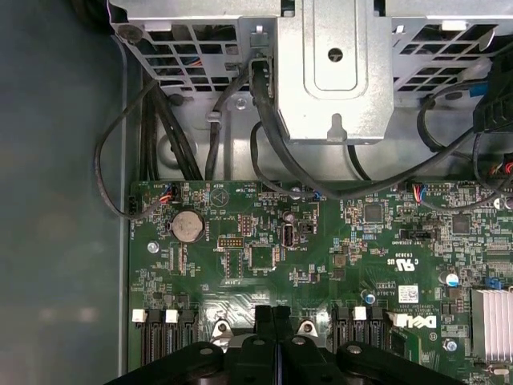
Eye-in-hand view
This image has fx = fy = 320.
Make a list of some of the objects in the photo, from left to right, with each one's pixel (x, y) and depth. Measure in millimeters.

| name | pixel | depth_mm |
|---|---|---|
| black cable | [143, 159] | 227 |
| black cable | [151, 119] | 229 |
| black memory slot | [169, 331] | 203 |
| black cable | [180, 145] | 223 |
| black memory slot | [187, 319] | 194 |
| silver metal bracket | [212, 116] | 225 |
| green circuit board | [216, 251] | 211 |
| black cable | [242, 79] | 189 |
| silver metal bracket | [268, 60] | 152 |
| black cable | [269, 123] | 143 |
| black memory slot | [341, 327] | 203 |
| black cable | [351, 149] | 217 |
| black memory slot | [360, 334] | 201 |
| black cable | [424, 133] | 199 |
| black cable | [457, 209] | 207 |
| black cable | [476, 147] | 202 |
| silver heat sink | [492, 310] | 196 |

